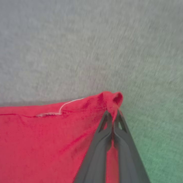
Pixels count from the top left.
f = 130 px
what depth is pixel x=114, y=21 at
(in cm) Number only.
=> 13.0
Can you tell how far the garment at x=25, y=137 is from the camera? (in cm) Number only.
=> 12.7
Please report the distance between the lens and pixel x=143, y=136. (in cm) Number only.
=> 10.5
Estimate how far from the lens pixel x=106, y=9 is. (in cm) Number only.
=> 13.6
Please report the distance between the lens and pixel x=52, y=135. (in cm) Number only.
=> 11.9
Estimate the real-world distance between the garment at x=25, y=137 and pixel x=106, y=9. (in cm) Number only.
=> 15.1
